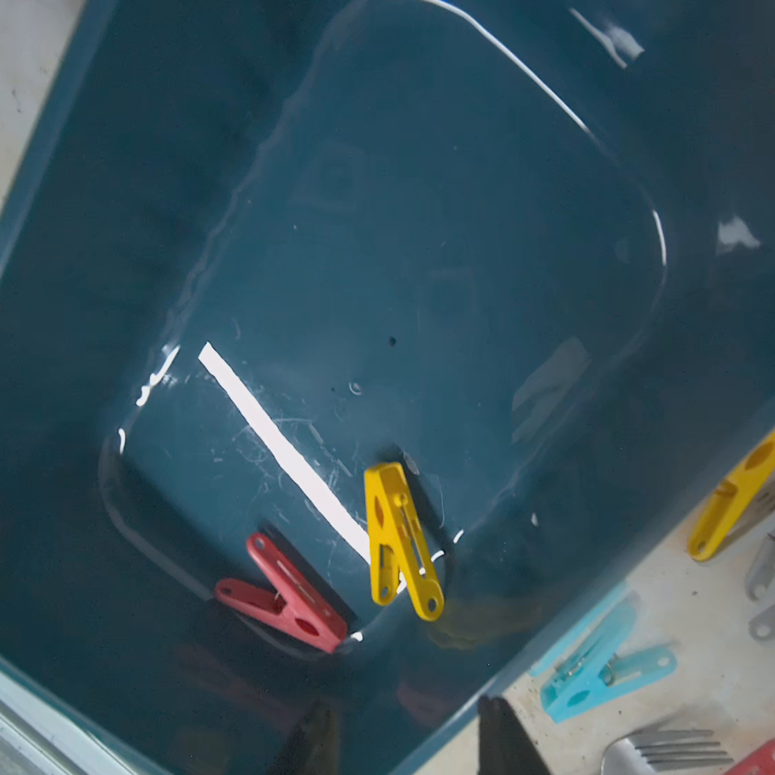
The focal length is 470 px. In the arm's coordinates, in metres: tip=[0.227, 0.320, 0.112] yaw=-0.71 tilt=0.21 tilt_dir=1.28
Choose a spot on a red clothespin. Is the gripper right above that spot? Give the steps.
Red clothespin: pixel (297, 611)
Spot straight below the gripper: (435, 504)
Gap right in the picture ≈ -0.056 m
Gap up in the picture ≈ -0.043 m
Picture right, in the arm's axes = (cos(yaw), sin(yaw)) = (cos(-0.71), sin(-0.71)) = (0.758, -0.652)
Picture up, in the arm's axes = (-sin(yaw), cos(yaw)) = (0.652, 0.758)
Move = gap right × picture right + gap up × picture up = -0.056 × (0.758, -0.652) + (-0.043) × (0.652, 0.758) = (-0.070, 0.004) m
Target = tip + move = (0.227, 0.320) + (-0.070, 0.004) = (0.157, 0.324) m
Length of the move = √((-0.070)² + 0.004²) = 0.070 m
Lined up (within 0.02 m)? 0.070 ≥ 0.02, so no
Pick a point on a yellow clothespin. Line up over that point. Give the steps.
Yellow clothespin: pixel (399, 550)
Spot straight below the gripper: (435, 504)
Gap right in the picture ≈ -0.013 m
Gap up in the picture ≈ -0.014 m
Picture right, in the arm's axes = (cos(yaw), sin(yaw)) = (cos(-0.71), sin(-0.71)) = (0.758, -0.652)
Picture up, in the arm's axes = (-sin(yaw), cos(yaw)) = (0.652, 0.758)
Move = gap right × picture right + gap up × picture up = -0.013 × (0.758, -0.652) + (-0.014) × (0.652, 0.758) = (-0.019, -0.002) m
Target = tip + move = (0.227, 0.320) + (-0.019, -0.002) = (0.208, 0.318) m
Length of the move = √((-0.019)² + (-0.002)²) = 0.019 m
Lined up before the move (within 0.02 m)? 0.019 < 0.02, so yes
